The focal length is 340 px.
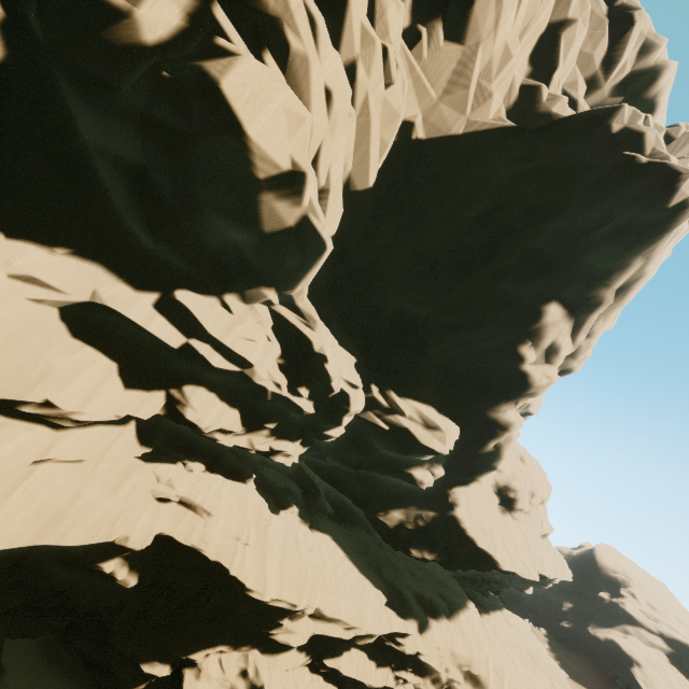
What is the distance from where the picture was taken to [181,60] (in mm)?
6379

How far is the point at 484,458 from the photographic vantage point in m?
26.2

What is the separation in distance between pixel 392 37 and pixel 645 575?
9994cm

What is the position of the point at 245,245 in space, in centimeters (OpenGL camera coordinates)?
(-293, 293, -1024)

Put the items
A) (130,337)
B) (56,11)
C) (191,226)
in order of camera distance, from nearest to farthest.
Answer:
(56,11)
(191,226)
(130,337)

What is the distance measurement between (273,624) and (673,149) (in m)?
31.9

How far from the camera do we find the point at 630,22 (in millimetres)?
19047

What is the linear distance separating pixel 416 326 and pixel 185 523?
52.9 ft

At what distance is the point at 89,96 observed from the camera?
22.2ft

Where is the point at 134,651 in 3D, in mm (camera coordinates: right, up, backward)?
(-7995, -11675, -13086)

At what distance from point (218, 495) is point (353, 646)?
42.1ft

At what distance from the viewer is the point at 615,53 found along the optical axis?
1955cm

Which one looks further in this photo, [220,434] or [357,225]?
[357,225]

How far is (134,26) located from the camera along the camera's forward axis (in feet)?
20.4

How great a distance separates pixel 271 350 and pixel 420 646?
19913mm

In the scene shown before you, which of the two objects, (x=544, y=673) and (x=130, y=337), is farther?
(x=544, y=673)

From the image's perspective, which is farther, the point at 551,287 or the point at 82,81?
the point at 551,287

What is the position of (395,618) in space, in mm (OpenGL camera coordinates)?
(3013, -16142, -20297)

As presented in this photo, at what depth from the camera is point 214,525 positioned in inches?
510

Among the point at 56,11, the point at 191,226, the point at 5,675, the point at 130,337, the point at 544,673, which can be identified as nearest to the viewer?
the point at 56,11

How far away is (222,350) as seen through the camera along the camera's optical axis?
11742mm

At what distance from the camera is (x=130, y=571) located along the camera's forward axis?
38.4 ft

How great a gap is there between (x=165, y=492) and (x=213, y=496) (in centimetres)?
194
